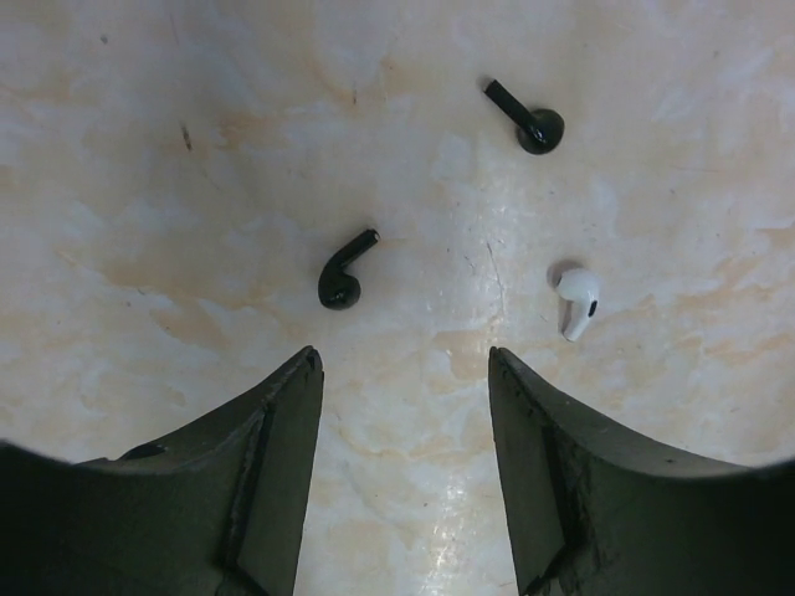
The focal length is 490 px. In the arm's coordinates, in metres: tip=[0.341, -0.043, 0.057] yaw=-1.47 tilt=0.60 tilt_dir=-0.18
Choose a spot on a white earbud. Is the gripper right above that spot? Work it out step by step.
White earbud: pixel (578, 286)
Where the gripper would land: (387, 315)
Offset right in the picture ≈ 0.075 m
Offset up in the picture ≈ 0.010 m
Picture right, in the arm's axes = (cos(yaw), sin(yaw)) = (cos(-1.47), sin(-1.47)) = (0.101, -0.995)
Picture up, in the arm's axes = (-sin(yaw), cos(yaw)) = (0.995, 0.101)
Move = offset right · picture right + offset up · picture up = 0.075 · (0.101, -0.995) + 0.010 · (0.995, 0.101) = (0.018, -0.074) m
New position = tip + move = (0.341, -0.043) + (0.018, -0.074) = (0.359, -0.117) m
Distance to move = √(0.018² + (-0.074)²) = 0.076 m
Lined up (within 0.02 m)? 0.076 ≥ 0.02, so no
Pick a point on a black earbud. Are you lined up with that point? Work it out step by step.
Black earbud: pixel (338, 288)
Where the gripper would land: (387, 315)
Offset right in the picture ≈ -0.019 m
Offset up in the picture ≈ 0.015 m
Picture right, in the arm's axes = (cos(yaw), sin(yaw)) = (cos(-1.47), sin(-1.47)) = (0.101, -0.995)
Picture up, in the arm's axes = (-sin(yaw), cos(yaw)) = (0.995, 0.101)
Move = offset right · picture right + offset up · picture up = -0.019 · (0.101, -0.995) + 0.015 · (0.995, 0.101) = (0.013, 0.020) m
New position = tip + move = (0.341, -0.043) + (0.013, 0.020) = (0.354, -0.023) m
Distance to move = √(0.013² + 0.020²) = 0.024 m
Lined up (within 0.02 m)? 0.024 ≥ 0.02, so no
